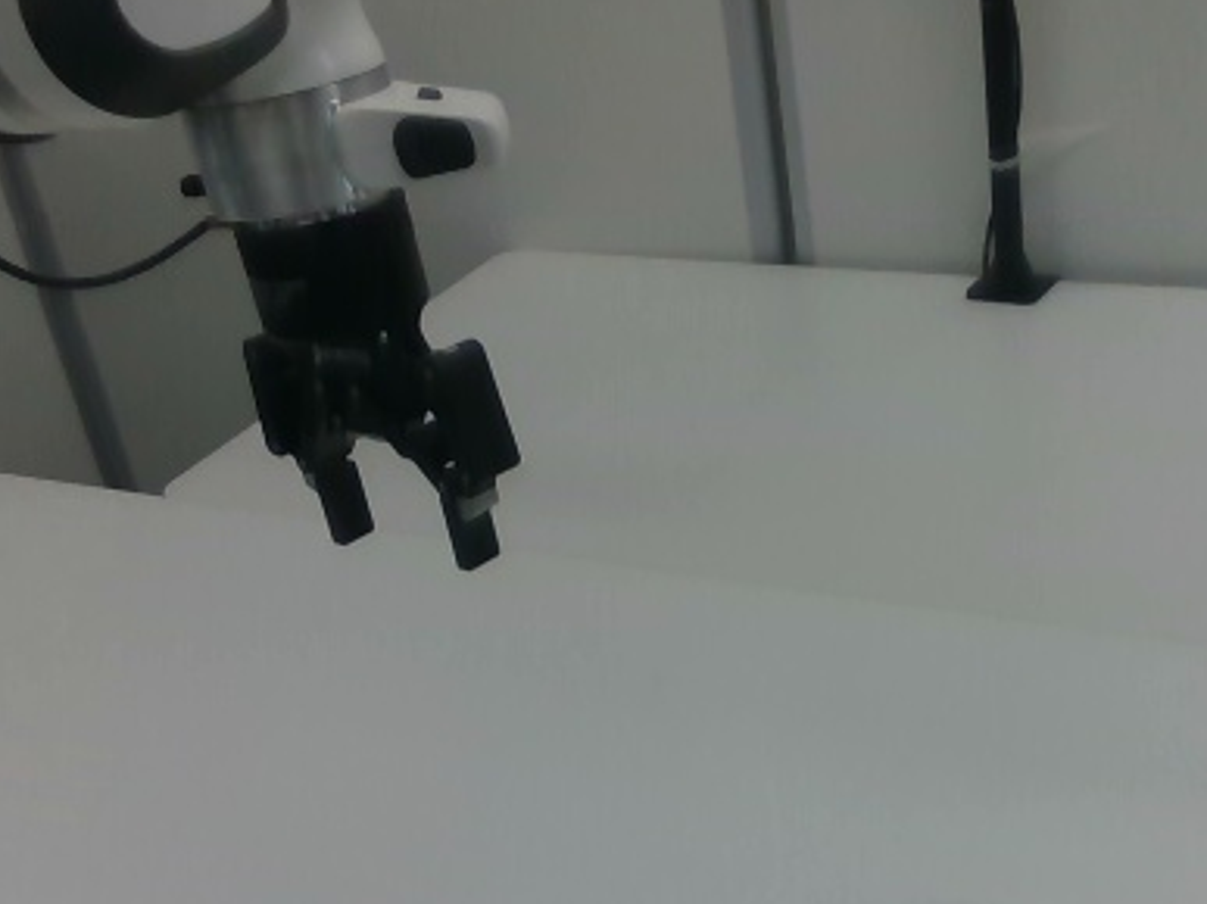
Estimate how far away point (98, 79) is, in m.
0.681
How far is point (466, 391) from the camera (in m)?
0.813
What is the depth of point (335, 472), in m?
0.906
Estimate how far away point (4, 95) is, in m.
0.698
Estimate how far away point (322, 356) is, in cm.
85.3
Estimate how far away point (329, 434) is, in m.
0.882
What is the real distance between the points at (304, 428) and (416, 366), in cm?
8.6
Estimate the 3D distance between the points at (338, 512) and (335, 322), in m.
0.128
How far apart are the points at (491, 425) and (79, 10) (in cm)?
23.9
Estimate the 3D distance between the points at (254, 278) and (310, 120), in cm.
8.1
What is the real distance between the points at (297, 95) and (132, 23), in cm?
9.5
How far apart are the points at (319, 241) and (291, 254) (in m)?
0.013
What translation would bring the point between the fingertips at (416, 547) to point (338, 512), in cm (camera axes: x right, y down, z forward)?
-4.0, -1.8, 1.6
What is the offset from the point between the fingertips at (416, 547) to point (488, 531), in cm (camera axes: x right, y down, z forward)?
3.9, -0.4, -4.0
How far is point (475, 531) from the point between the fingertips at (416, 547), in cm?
6.0
